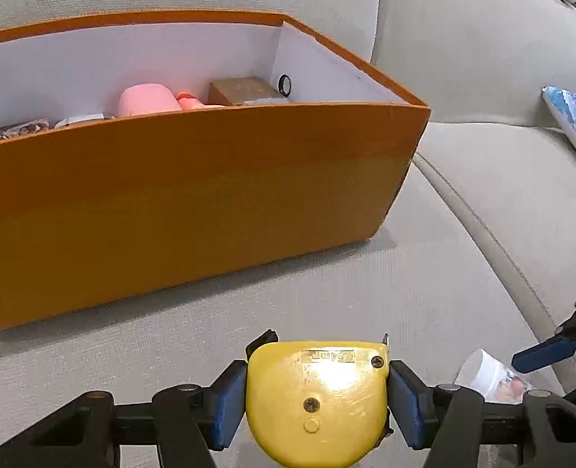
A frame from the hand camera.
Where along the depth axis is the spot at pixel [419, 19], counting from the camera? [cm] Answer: Approximately 48.0 cm.
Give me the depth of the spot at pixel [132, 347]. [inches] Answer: 9.1 in, roughly.
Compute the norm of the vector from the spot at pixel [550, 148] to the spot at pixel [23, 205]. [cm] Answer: Straight line: 73.0 cm.
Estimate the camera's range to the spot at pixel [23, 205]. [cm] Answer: About 16.5 cm from the camera.
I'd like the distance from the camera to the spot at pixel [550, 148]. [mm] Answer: 601 mm from the camera.
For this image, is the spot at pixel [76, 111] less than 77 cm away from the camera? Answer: Yes.
